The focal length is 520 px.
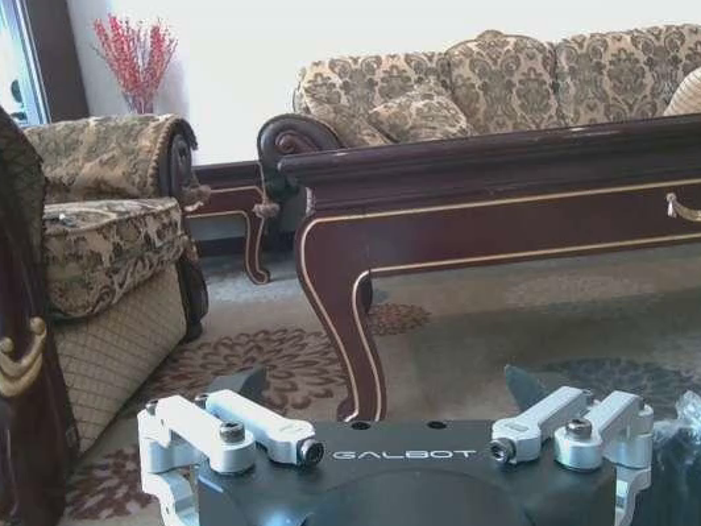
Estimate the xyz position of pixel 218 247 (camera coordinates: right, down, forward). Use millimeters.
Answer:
(-718, -86, 2835)

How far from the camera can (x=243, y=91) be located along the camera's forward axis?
9.167 feet

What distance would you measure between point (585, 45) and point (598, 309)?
5.324 ft

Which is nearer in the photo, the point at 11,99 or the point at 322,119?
the point at 322,119

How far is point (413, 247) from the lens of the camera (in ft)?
2.79

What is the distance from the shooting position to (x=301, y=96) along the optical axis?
248.4 cm

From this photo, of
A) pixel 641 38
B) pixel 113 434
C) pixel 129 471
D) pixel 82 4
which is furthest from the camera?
pixel 82 4

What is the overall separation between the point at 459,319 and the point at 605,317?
0.39m

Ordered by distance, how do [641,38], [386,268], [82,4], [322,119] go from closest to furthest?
1. [386,268]
2. [322,119]
3. [641,38]
4. [82,4]

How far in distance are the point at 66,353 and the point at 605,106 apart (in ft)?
8.17

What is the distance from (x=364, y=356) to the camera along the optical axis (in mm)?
897

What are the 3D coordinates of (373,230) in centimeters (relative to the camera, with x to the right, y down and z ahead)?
(3.7, -5.3, 84.2)

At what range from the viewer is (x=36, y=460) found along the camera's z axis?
2.471ft

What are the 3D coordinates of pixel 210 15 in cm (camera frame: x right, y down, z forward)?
(-73.5, -129.8, 270.7)

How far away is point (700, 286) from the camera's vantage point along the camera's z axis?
1539 millimetres

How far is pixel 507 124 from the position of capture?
2475 mm

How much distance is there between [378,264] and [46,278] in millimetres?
533

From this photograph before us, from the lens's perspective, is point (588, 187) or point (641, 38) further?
point (641, 38)

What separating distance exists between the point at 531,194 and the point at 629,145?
165 millimetres

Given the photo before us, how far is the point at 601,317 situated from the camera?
4.569ft

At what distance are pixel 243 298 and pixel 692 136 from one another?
5.072 feet

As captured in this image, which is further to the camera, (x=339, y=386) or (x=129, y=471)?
(x=339, y=386)

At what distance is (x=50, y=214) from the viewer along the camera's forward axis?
2.986 feet
